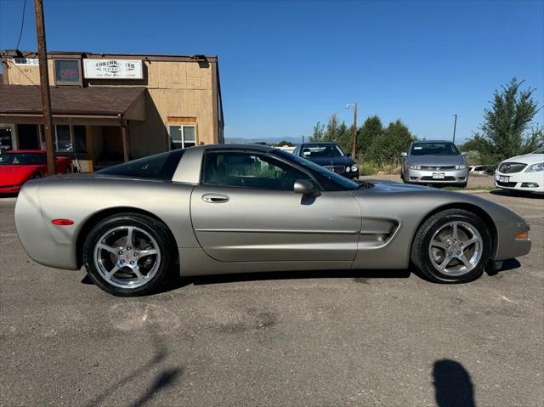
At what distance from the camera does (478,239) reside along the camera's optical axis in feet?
11.7

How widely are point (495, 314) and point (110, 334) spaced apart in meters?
2.87

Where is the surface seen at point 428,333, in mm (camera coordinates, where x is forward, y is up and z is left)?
(2699, -904, -1090)

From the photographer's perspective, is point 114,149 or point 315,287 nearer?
point 315,287

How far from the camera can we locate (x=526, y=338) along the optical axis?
264 centimetres

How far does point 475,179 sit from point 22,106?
62.9 feet

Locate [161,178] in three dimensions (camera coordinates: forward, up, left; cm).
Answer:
(350, 23, 99)

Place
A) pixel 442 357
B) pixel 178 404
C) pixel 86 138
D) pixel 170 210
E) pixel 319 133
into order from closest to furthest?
pixel 178 404
pixel 442 357
pixel 170 210
pixel 86 138
pixel 319 133

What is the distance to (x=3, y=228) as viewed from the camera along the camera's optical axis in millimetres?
6363

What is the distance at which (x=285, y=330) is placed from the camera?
9.05 ft

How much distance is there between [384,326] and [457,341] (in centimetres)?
48

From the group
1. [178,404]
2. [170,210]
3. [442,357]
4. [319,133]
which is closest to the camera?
[178,404]

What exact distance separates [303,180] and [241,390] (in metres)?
1.80

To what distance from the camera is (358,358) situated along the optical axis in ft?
7.88

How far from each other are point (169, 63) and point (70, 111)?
5976mm

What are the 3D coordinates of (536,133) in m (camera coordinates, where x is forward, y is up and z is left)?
(19.48, 3.50, -13.28)

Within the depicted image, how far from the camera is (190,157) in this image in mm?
3568

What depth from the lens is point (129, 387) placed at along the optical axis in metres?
2.12

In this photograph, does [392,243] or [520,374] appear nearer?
[520,374]

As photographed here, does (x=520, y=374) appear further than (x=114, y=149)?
No

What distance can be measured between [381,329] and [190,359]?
134 centimetres

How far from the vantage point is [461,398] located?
203cm

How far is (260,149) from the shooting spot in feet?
12.0
